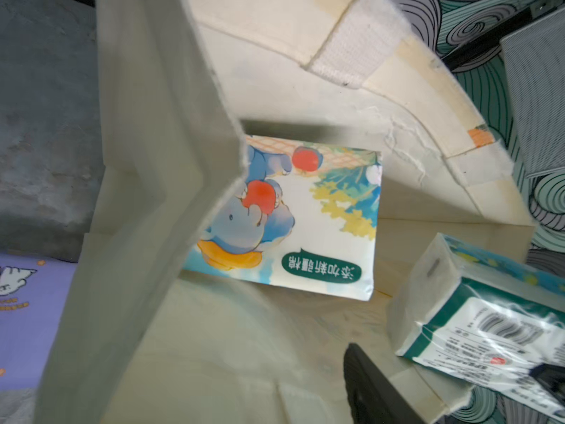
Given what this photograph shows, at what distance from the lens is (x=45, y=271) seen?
200 mm

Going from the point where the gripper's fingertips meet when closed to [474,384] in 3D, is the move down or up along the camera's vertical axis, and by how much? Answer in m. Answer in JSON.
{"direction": "down", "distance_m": 0.077}

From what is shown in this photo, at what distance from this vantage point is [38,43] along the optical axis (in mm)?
268

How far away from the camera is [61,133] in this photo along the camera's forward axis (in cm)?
26.6

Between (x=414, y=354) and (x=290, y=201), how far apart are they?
0.149 m

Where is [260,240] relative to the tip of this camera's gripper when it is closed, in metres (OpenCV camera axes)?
(-0.012, -0.034, 0.063)

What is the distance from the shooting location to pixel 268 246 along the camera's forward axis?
0.513 ft

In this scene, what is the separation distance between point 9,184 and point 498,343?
446mm

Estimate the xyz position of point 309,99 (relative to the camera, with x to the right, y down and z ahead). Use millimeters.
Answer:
(18, -72, 166)

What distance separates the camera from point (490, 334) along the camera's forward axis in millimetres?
162

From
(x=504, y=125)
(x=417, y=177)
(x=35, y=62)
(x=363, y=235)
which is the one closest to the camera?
(x=363, y=235)

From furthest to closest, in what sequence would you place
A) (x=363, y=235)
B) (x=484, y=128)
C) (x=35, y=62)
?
(x=35, y=62), (x=484, y=128), (x=363, y=235)

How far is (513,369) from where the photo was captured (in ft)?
0.574

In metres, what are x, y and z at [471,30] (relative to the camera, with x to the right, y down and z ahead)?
(0.445, -0.402, 0.583)

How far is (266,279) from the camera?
0.508ft

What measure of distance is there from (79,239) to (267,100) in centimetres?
25.9

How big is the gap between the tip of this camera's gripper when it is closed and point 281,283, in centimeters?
6.1

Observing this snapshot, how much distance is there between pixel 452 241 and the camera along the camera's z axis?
176mm

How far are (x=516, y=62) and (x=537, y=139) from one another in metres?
0.164

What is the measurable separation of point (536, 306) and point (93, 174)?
41.9 cm

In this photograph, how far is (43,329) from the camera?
0.193m

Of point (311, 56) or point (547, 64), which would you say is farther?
point (547, 64)

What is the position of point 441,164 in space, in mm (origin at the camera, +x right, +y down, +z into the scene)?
(135, -38, 207)

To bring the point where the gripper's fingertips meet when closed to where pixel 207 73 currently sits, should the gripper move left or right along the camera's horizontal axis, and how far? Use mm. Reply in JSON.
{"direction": "left", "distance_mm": 17}

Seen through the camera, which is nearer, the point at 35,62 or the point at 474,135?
the point at 474,135

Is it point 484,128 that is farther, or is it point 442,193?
point 442,193

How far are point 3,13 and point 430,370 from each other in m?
0.535
